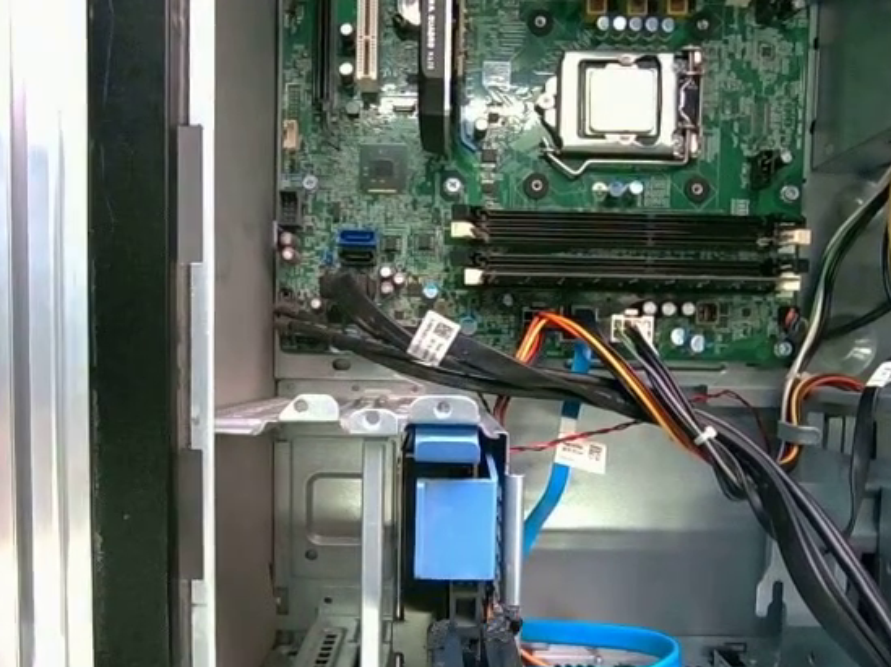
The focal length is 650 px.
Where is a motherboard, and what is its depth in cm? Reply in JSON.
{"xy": [502, 161], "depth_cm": 29.6}
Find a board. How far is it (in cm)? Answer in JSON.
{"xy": [753, 81], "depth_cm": 29.4}
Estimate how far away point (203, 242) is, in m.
0.151
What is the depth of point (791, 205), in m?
0.296
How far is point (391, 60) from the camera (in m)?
0.292
